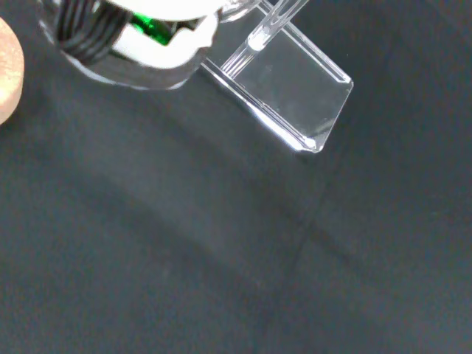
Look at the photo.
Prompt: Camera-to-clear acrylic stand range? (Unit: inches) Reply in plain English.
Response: The camera sees the clear acrylic stand at a depth of 15.4 inches.

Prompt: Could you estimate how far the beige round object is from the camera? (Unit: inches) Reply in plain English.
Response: The z-distance from the camera to the beige round object is 10.3 inches.

